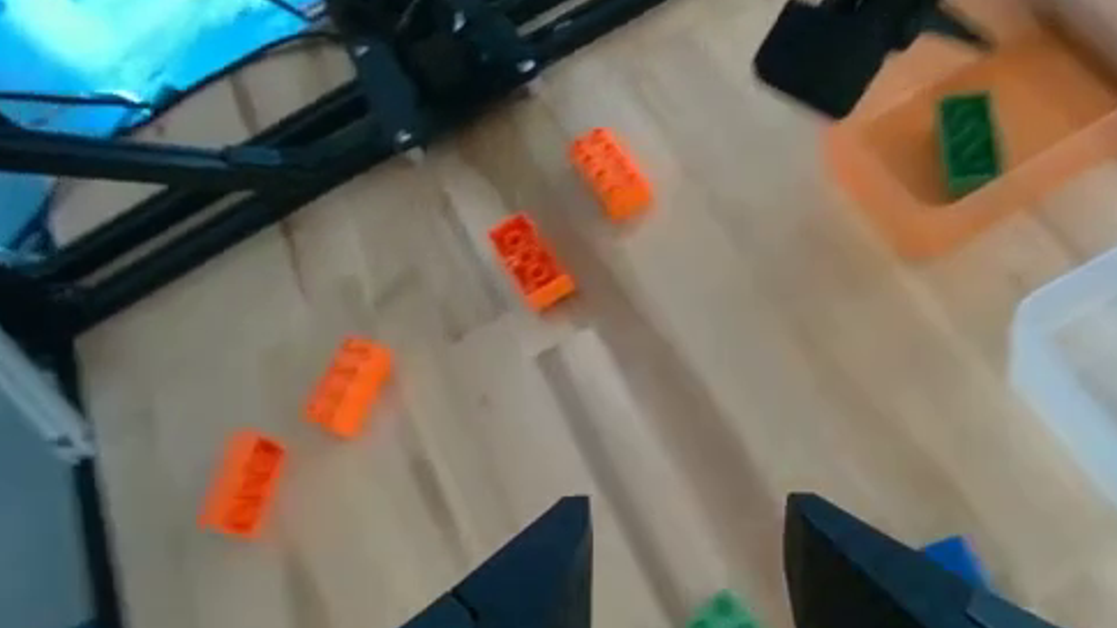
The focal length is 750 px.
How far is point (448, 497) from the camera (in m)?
0.46
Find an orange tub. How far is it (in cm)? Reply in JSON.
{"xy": [1097, 58], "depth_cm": 46.8}
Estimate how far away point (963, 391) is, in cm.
42.3
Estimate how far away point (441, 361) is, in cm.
50.0
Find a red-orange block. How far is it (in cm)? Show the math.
Location: (245, 483)
Edge pixels: (225, 531), (262, 437)
Size in pixels = √((262 − 225)² + (531 − 437)²) = 101 px
Real size ≈ 6.2 cm
Depth = focal length × real size ÷ size in pixels = 750 × 6.2 ÷ 101 = 46.0 cm
